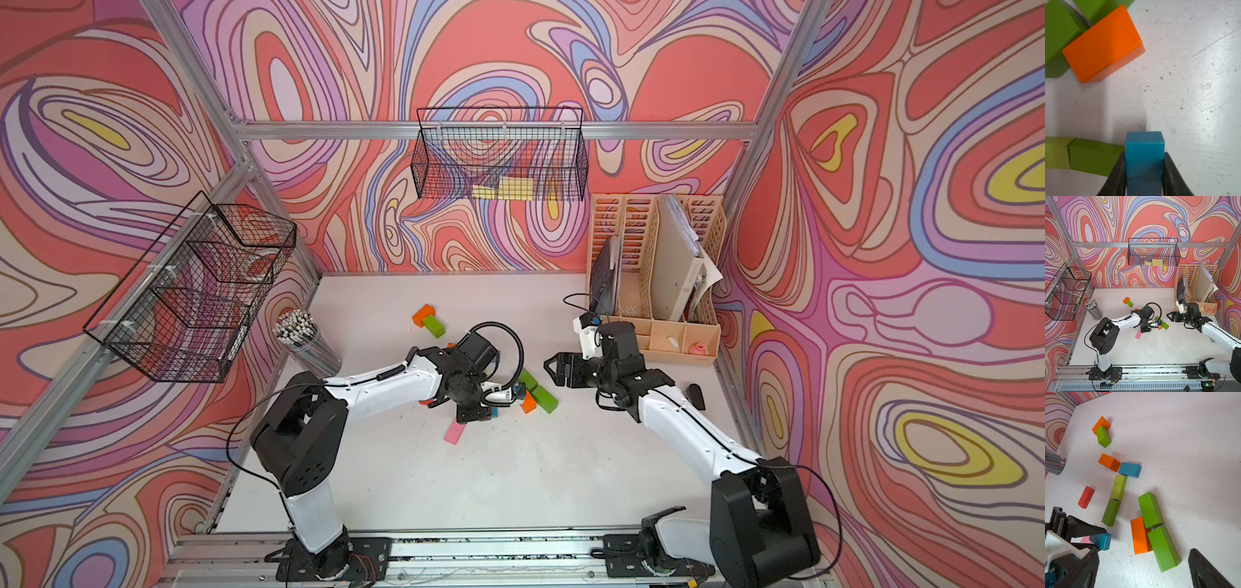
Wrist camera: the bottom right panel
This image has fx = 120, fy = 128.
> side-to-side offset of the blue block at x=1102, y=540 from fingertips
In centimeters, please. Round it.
About 9 cm to the left.
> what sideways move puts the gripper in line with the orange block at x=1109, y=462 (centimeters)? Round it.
Should be 10 cm to the left.
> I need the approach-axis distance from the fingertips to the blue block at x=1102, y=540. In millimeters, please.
It's 120 mm.
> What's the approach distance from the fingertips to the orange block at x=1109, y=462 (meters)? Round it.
Close to 0.26 m.
